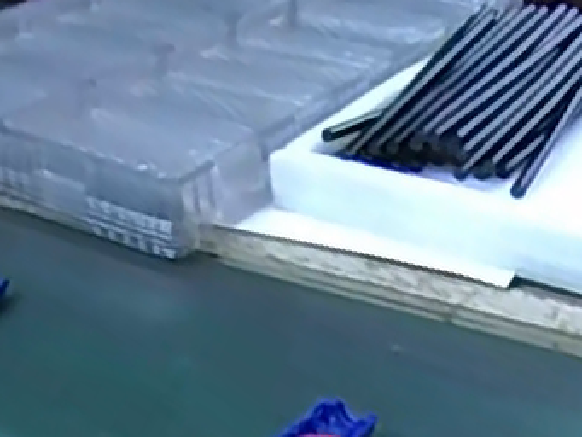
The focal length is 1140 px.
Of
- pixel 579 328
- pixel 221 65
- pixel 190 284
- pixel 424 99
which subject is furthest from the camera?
pixel 221 65

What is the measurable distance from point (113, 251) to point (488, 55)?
362 millimetres

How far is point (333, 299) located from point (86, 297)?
0.566 feet

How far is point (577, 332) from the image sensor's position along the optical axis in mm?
711

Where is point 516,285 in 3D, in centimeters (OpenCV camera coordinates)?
(14.7, 4.4, 74.9)

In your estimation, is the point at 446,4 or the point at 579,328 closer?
the point at 579,328

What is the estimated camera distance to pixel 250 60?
42.45 inches

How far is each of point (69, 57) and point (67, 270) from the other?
0.314 metres

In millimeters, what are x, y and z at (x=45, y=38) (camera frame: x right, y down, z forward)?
(-248, -182, 1144)

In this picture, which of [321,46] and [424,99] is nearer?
[424,99]

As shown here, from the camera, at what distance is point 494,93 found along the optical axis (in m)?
0.911

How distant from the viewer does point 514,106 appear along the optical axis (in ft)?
2.949

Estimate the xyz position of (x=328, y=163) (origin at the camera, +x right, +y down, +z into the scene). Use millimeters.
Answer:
(28, -42, 856)

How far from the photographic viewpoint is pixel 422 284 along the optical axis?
30.16 inches

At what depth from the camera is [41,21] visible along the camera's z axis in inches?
47.05

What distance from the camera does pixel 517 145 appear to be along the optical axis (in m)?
0.859

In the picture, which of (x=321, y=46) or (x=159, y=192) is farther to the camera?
(x=321, y=46)

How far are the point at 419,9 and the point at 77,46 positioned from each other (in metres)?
0.353

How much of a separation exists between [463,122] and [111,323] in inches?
12.02

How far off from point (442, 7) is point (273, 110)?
332mm

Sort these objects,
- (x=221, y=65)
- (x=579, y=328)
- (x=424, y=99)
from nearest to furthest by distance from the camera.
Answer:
(x=579, y=328) → (x=424, y=99) → (x=221, y=65)

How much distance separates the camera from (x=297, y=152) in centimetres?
86.0

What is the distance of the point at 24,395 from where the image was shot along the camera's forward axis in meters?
0.706
